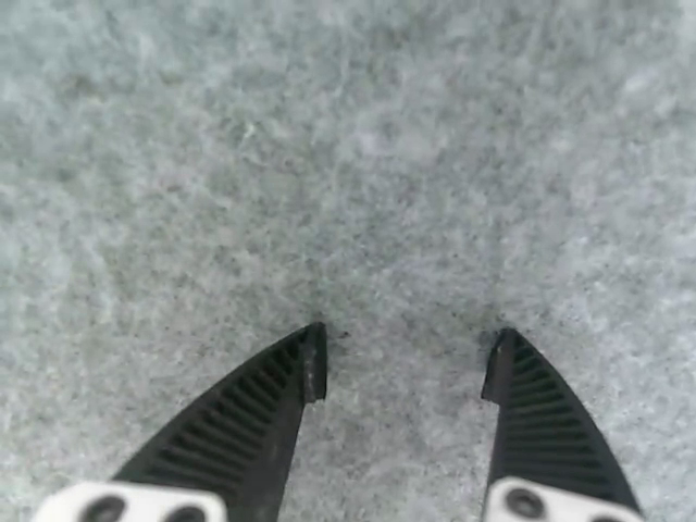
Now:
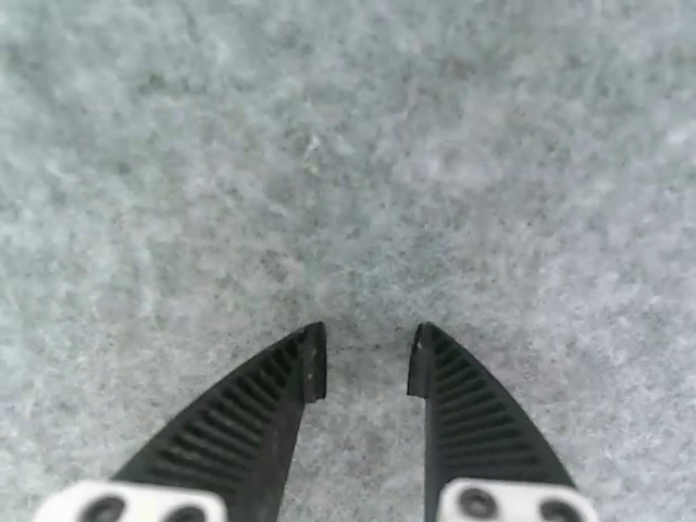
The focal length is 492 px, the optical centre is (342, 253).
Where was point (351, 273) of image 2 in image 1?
[308, 261]
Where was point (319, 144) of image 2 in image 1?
[255, 131]
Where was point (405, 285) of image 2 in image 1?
[364, 268]
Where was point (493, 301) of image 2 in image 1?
[458, 277]
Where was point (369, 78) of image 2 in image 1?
[298, 58]
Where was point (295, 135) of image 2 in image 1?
[230, 124]
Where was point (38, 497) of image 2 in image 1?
[28, 509]
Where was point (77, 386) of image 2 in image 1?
[50, 397]
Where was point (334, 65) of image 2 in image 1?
[261, 48]
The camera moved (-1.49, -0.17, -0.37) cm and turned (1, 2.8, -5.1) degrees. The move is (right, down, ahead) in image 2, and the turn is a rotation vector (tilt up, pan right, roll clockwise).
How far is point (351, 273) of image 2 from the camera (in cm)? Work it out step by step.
Match in image 1: (308, 261)
Lens distortion: small
Without the rotation = (308, 261) rotated by (-1, -2.8, 5.1) degrees = (283, 265)
Disparity in x = 283 - 351 = -68 px
Pixels from centre = 283 - 342 = -59 px
Depth = (focal length · move right - pixels from centre · move ahead) / disparity = (492 · (-1.49) - (-59) · (-0.37)) / (-68) = (-733.08 - 21.83) / (-68) = -754.91 / (-68) = 11.1 cm
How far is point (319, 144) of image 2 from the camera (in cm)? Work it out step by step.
Match in image 1: (255, 131)
Lens distortion: small
Without the rotation = (255, 131) rotated by (-1, -2.8, 5.1) degrees = (241, 131)
Disparity in x = 241 - 319 = -78 px
Pixels from centre = 241 - 342 = -101 px
Depth = (focal length · move right - pixels from centre · move ahead) / disparity = (492 · (-1.49) - (-101) · (-0.37)) / (-78) = (-733.08 - 37.37) / (-78) = -770.45 / (-78) = 9.9 cm
